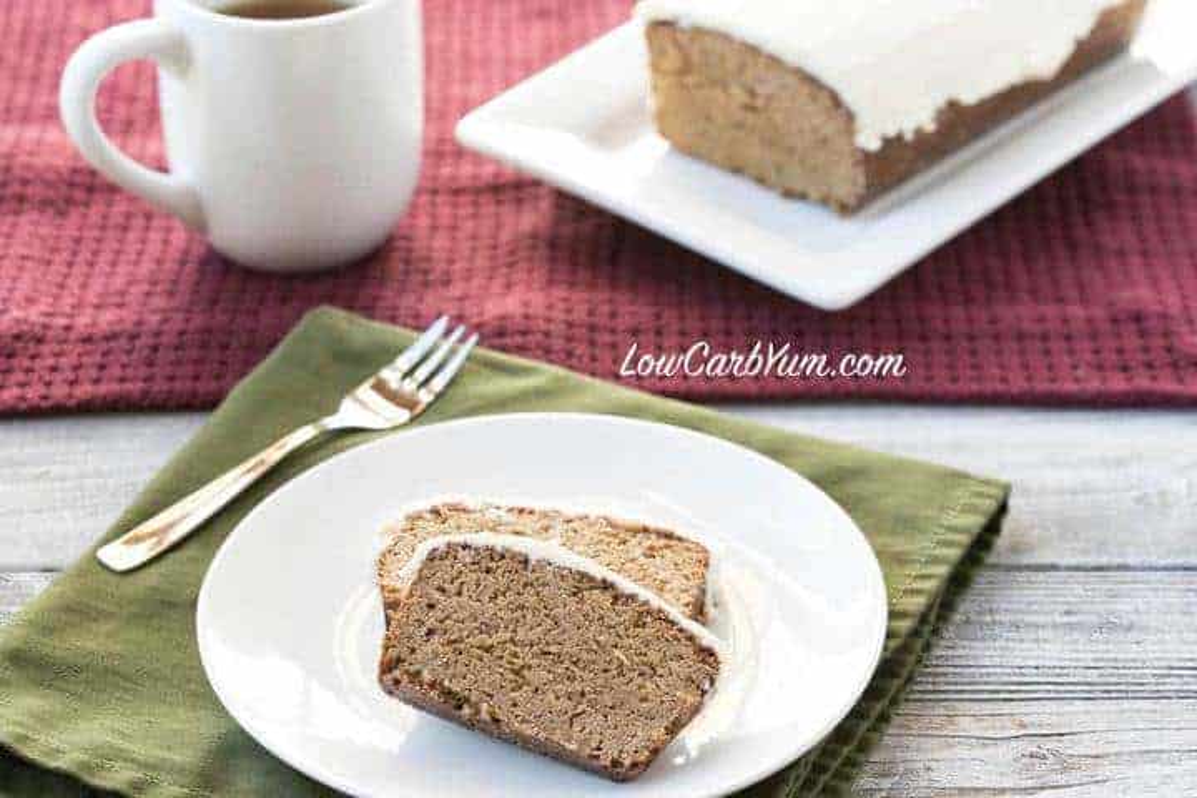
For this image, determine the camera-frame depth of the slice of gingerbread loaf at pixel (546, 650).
About 0.76 metres

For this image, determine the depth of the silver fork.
About 0.92 metres

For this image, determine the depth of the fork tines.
About 0.94 metres

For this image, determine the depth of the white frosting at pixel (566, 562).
About 0.78 metres

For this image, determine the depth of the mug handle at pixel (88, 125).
About 0.99 metres

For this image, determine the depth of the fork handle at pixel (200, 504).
About 0.87 metres

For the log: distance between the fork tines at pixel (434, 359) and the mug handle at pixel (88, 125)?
About 0.16 metres

